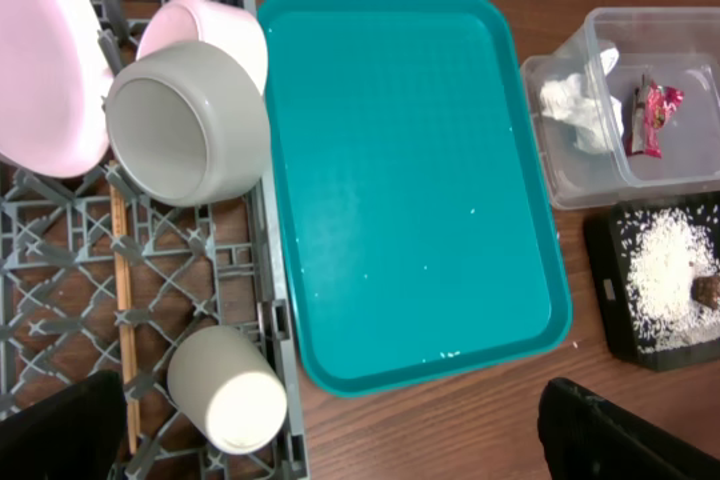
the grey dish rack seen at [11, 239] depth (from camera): 35 centimetres.
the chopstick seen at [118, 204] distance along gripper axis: 27 centimetres.
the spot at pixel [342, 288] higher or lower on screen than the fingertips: Higher.
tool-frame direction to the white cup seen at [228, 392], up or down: Down.
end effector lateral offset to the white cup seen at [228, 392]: Left by 7 centimetres.
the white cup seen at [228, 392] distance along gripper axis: 14 centimetres.
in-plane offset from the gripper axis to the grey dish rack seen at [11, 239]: Left by 27 centimetres, down by 8 centimetres.
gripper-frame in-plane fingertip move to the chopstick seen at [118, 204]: Left by 18 centimetres, down by 6 centimetres.
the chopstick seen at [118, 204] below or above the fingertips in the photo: Above.
